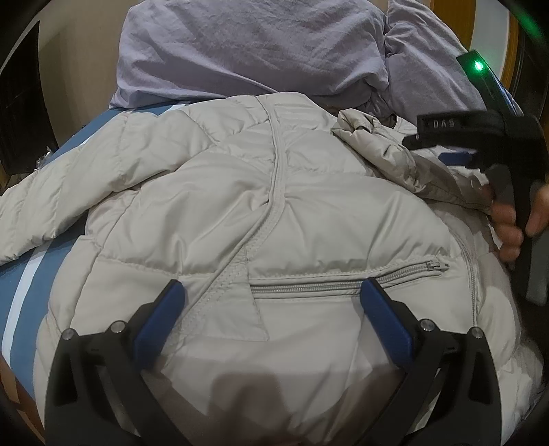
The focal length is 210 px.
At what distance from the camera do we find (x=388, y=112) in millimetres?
364

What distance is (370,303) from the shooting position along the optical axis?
0.297ft

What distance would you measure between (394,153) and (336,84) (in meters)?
0.26

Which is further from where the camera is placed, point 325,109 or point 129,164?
point 325,109

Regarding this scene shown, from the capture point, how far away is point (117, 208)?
0.12 m

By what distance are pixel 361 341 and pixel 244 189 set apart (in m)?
0.12

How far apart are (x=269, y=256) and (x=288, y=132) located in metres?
0.18

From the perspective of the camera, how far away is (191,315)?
0.09 m

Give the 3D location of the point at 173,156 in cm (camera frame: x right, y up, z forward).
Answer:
(-8.6, 5.8, 15.9)

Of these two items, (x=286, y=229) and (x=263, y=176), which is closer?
(x=286, y=229)

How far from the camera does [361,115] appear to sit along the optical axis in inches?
7.91

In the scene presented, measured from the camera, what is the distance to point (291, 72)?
0.32 meters

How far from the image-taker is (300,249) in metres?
0.10

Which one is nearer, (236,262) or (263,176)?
(236,262)

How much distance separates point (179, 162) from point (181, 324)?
0.13 metres

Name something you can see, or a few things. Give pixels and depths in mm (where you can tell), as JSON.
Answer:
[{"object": "pale wall", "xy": [76, 51]}, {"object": "pocket zipper", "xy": [339, 286]}, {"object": "blue sheet", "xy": [51, 261]}, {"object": "beige puffer jacket", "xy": [240, 192], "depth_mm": 146}]

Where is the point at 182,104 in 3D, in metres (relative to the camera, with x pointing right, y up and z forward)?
(-0.181, 0.240, 0.341)

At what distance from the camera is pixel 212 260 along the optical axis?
102mm
